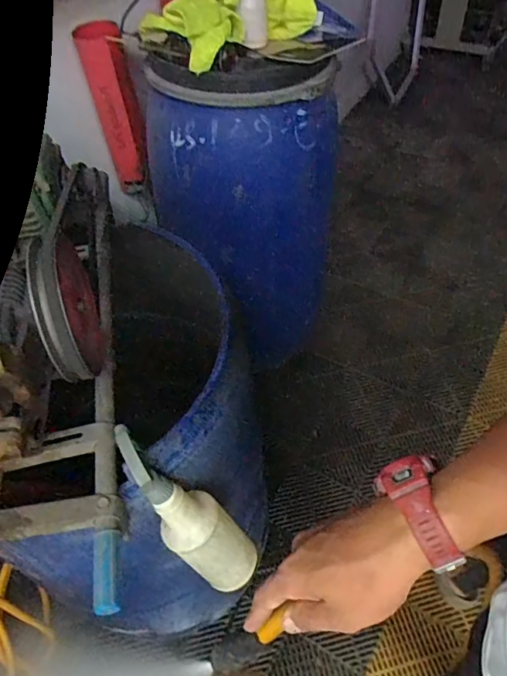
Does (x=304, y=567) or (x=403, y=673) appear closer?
(x=304, y=567)

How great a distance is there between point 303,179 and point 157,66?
391mm

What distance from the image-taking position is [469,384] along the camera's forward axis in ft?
5.494

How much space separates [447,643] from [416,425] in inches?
24.74

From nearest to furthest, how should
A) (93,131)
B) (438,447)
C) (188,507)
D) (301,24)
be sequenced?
(188,507) → (301,24) → (93,131) → (438,447)

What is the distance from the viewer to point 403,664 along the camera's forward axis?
1.165 metres

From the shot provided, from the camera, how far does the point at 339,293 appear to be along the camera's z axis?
69.26 inches

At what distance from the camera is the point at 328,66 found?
1.010m

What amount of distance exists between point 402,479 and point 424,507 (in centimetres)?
2.7

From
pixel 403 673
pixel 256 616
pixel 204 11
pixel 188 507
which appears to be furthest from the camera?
pixel 403 673

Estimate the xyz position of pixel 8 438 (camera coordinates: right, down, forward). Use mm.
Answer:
(-237, 98, 475)

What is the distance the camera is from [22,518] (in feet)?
1.826

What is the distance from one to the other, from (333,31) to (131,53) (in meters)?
0.454

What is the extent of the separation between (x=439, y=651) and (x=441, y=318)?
3.339ft

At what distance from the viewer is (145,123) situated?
1.196 m

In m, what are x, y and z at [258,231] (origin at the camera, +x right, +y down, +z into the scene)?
(0.013, -0.267, 1.233)

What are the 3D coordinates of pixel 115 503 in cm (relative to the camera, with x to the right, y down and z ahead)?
(-15.8, 19.0, 56.3)

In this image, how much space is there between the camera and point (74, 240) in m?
0.814

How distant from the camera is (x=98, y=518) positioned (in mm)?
552

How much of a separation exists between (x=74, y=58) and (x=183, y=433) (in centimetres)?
96.4

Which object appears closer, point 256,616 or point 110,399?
point 256,616

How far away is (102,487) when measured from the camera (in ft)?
1.906

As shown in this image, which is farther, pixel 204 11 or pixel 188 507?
pixel 204 11
